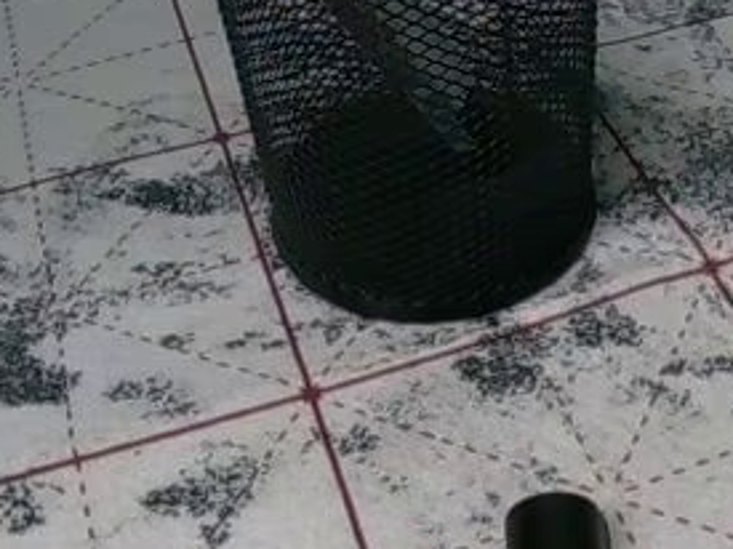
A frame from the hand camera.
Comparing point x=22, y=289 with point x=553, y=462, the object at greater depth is point x=22, y=289.
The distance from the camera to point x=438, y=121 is 8 inches.
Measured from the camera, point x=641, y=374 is 9 inches away.
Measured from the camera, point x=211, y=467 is 9 inches away.
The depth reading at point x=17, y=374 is 10 inches.
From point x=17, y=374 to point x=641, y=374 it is 6 inches.
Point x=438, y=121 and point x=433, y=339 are 2 inches apart.
